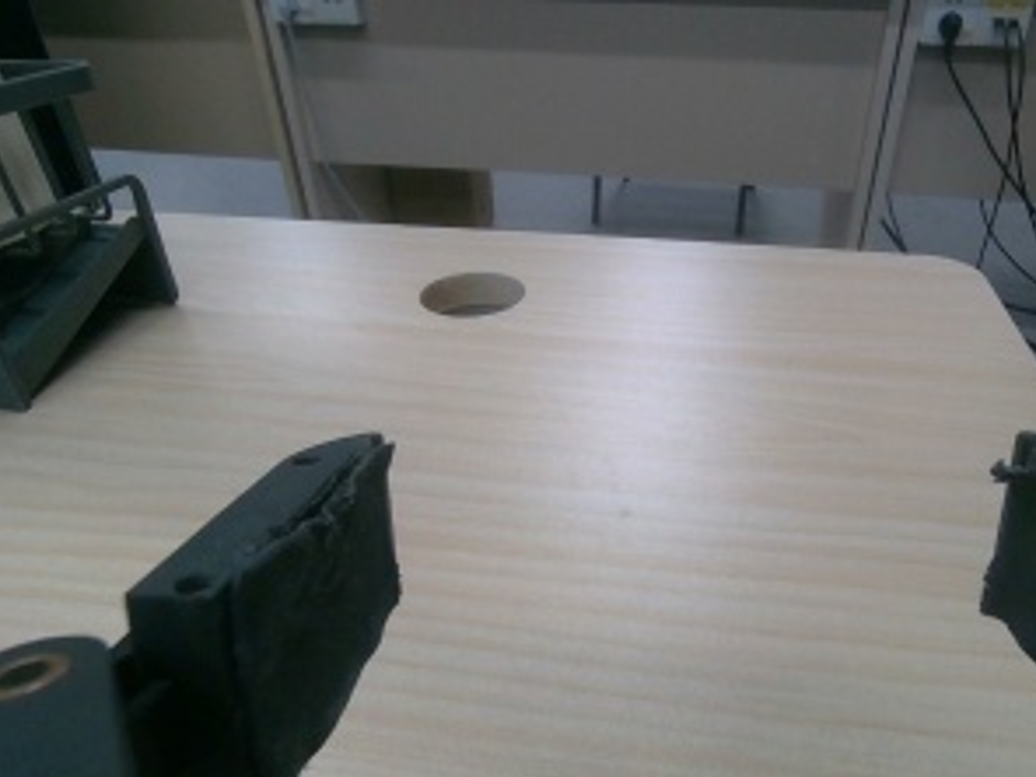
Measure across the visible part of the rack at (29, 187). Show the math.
True size ≈ 12.5 cm
Edge pixels: (29, 64), (29, 404)
Size in the image = 404 - 64 = 340 px
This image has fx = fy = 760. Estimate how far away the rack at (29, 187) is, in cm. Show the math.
Distance = focal length × true size / size in the image = 760 × 12.5 / 340 = 27.9 cm
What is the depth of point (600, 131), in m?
1.50
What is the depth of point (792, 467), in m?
0.26
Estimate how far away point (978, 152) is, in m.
1.44
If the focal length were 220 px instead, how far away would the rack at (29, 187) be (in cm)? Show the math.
Distance = focal length × true size / size in the image = 220 × 12.5 / 340 = 8.1 cm
